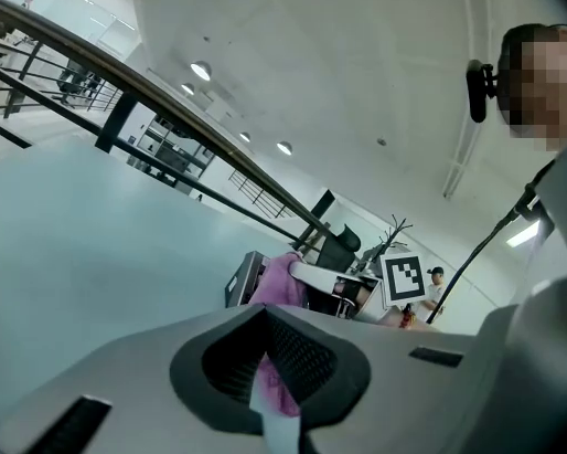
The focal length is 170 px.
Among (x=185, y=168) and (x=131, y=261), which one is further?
(x=185, y=168)

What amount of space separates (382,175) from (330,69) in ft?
8.308

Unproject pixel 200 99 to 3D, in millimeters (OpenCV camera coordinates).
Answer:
(-2536, -3973, 3999)

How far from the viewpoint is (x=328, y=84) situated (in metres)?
2.440

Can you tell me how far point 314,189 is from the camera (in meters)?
4.986

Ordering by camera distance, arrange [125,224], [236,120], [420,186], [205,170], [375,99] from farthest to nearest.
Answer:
[205,170], [236,120], [420,186], [375,99], [125,224]

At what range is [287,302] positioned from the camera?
24.4 centimetres

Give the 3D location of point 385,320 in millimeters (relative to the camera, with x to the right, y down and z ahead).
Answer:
(132, 120, 185)

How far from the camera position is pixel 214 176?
6.196 meters

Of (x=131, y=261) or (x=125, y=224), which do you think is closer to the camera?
(x=131, y=261)

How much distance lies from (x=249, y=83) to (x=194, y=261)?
4783 mm

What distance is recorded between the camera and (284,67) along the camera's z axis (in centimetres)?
251.1

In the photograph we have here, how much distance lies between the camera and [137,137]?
367.2cm

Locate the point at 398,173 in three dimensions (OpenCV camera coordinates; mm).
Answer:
(2621, -1154, 3309)

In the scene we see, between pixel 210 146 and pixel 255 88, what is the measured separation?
426.3 centimetres

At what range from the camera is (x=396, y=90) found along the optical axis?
6.021ft

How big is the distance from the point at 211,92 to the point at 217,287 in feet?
19.623

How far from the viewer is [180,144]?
5.050 meters

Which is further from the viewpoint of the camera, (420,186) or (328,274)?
(420,186)

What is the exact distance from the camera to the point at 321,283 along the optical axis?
22.7cm

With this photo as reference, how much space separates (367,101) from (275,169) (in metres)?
3.905

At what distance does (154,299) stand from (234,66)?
4862mm

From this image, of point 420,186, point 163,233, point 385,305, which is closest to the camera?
point 385,305
